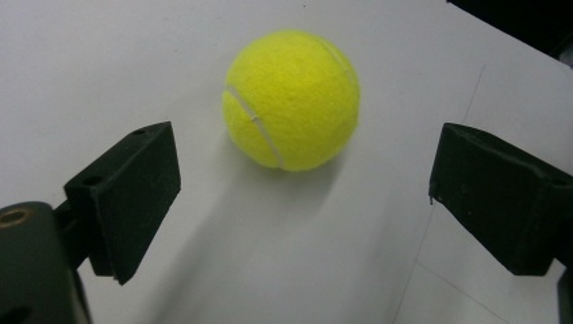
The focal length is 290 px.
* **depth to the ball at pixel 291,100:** 115 millimeters
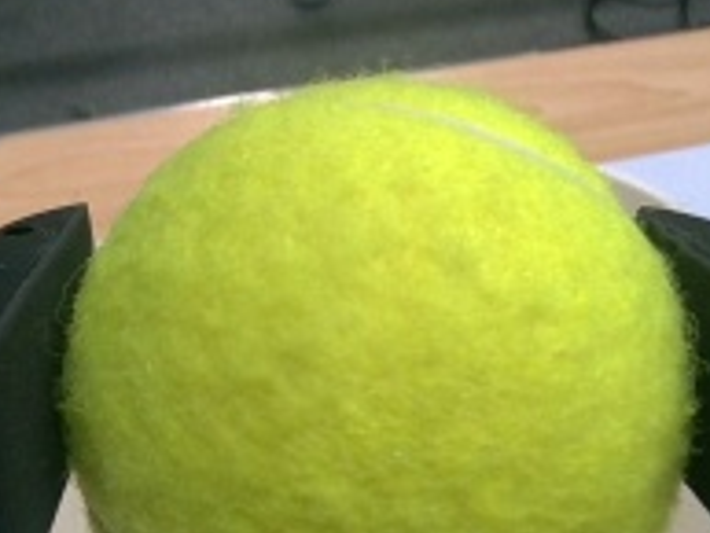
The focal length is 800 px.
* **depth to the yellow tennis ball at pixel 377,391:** 72 millimeters
